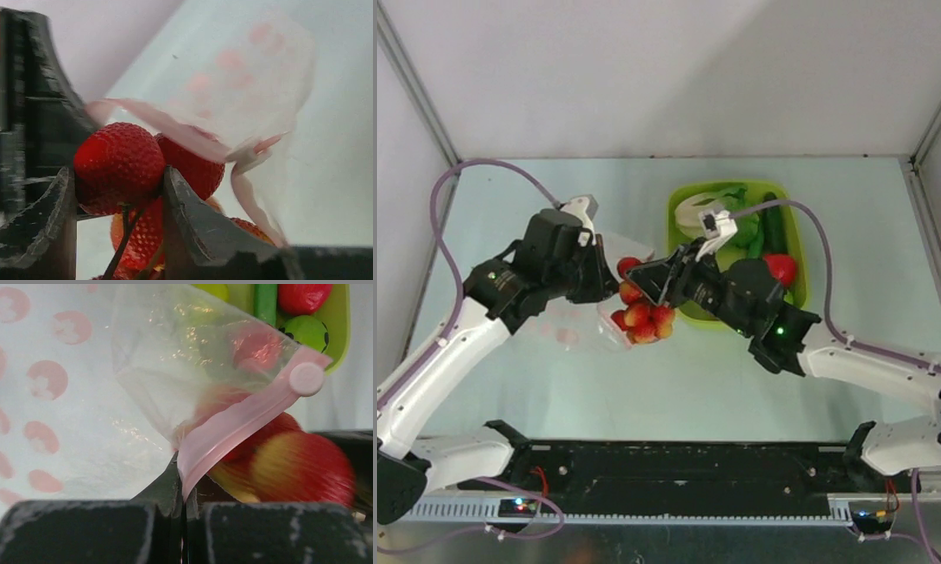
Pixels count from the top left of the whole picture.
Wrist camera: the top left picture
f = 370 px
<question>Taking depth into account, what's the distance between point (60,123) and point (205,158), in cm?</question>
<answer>7.1 cm.</answer>
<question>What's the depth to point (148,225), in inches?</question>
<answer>5.7 in.</answer>
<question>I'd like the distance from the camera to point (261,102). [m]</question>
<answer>0.489 m.</answer>
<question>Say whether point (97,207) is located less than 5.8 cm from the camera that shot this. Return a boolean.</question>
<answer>False</answer>
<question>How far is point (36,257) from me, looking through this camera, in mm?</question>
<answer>64 mm.</answer>
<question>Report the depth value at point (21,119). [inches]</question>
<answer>6.1 in.</answer>
